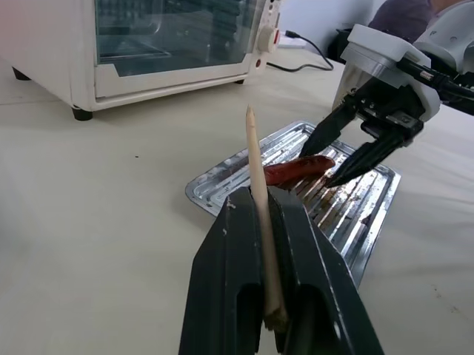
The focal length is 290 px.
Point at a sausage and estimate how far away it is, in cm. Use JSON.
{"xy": [305, 166], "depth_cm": 28.7}
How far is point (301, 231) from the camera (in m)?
0.069
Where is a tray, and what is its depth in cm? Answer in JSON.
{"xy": [349, 211], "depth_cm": 26.2}
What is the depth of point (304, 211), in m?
0.075
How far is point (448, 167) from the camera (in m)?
0.424
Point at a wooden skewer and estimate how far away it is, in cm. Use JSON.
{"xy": [275, 316], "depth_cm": 6.2}
